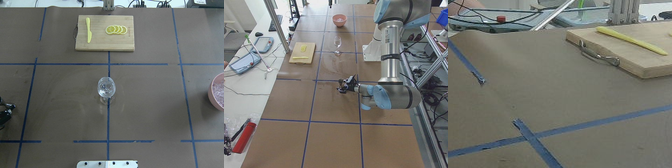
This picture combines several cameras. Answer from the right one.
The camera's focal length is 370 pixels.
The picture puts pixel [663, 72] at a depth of 54.3 cm.
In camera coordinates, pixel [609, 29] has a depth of 69.3 cm.
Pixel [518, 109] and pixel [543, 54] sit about 21.1 cm from each other.
